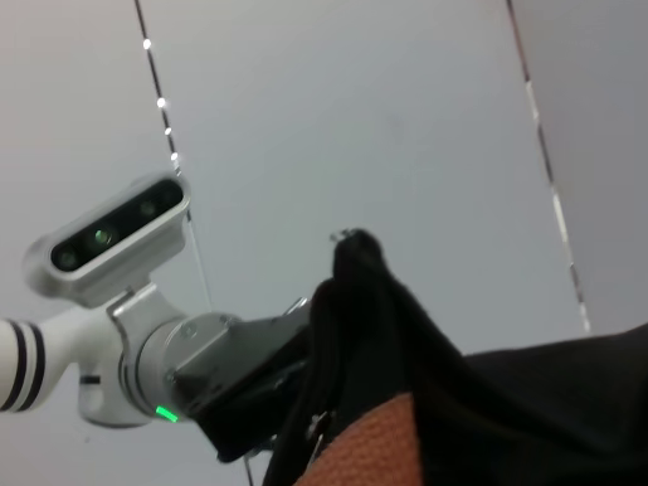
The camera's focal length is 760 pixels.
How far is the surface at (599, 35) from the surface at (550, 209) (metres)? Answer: 0.196
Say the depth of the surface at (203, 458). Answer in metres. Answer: 0.769
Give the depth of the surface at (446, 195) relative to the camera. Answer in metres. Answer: 0.851
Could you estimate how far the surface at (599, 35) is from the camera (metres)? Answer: 0.778
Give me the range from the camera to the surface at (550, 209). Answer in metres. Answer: 0.875
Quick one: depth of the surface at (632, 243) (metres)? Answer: 0.799
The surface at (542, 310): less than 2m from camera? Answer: Yes
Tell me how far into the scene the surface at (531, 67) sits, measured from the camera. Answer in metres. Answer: 0.869
